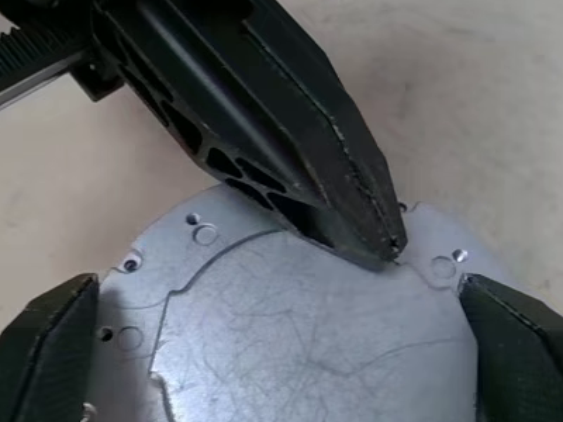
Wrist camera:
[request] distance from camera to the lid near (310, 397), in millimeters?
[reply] 94 mm.
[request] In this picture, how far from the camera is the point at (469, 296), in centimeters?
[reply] 10.1 cm.
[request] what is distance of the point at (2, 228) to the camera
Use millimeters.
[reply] 151 mm.
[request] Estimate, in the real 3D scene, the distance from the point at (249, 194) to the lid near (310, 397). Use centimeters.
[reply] 3.9 cm.
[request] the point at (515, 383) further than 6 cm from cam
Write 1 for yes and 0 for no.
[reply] 1
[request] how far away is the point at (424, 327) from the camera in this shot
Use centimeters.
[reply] 10.1 cm.
